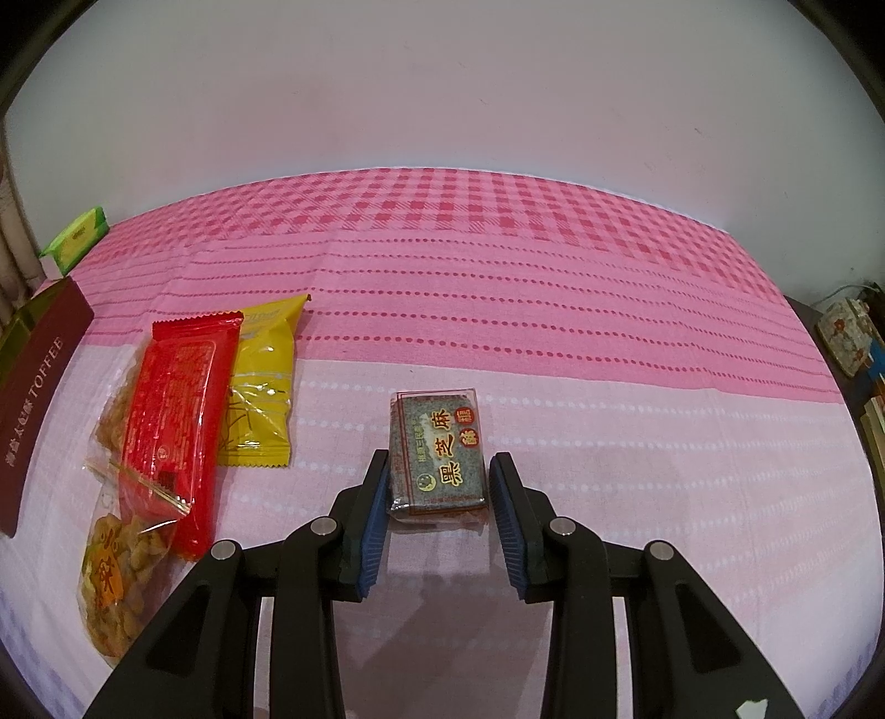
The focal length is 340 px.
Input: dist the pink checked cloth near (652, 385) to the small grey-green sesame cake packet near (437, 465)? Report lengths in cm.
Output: about 12.6 centimetres
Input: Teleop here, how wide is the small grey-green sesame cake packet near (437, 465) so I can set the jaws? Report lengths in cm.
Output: about 3.0 centimetres
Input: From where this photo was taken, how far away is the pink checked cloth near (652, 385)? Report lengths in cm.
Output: about 15.5 centimetres
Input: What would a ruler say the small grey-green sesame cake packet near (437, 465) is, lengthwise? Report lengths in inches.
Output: about 1.8 inches
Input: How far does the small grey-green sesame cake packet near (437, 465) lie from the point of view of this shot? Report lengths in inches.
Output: about 4.2 inches
